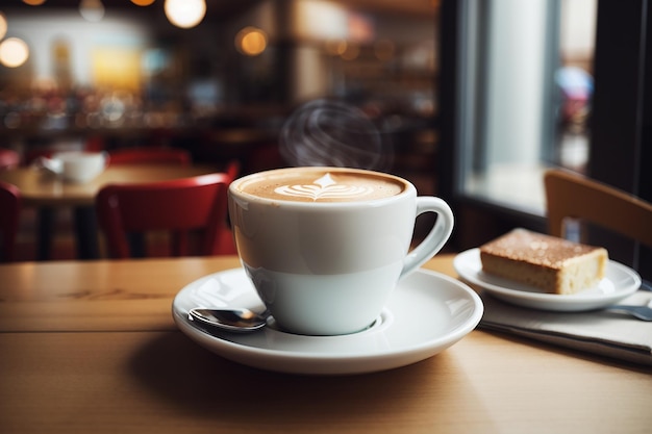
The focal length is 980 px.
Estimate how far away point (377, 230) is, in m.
0.501
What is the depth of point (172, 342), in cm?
53.6
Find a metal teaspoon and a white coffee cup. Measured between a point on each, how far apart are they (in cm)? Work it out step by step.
Metal teaspoon: at (230, 318), depth ≈ 52.0 cm
White coffee cup: at (329, 243), depth ≈ 49.3 cm
Offset across the image ≈ 6.6 cm
Depth offset = 52.0 − 49.3 = 2.7 cm
Total distance = √(offset across the image² + depth offset²) = √(6.6² + 2.7²) = 7.1 cm
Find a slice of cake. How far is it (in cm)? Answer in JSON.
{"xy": [544, 261], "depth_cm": 58.6}
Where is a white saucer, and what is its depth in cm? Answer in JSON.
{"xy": [368, 350], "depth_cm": 49.5}
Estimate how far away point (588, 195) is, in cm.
83.2
